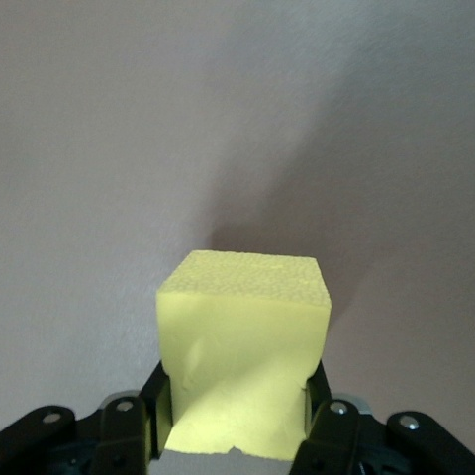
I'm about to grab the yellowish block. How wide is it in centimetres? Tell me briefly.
5.4 cm, roughly.
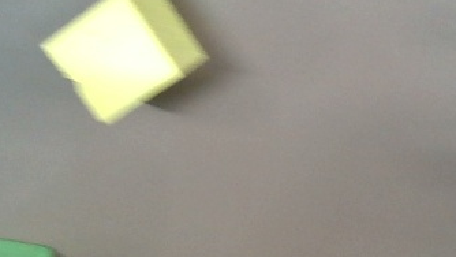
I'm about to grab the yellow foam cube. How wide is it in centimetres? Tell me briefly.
8.4 cm, roughly.
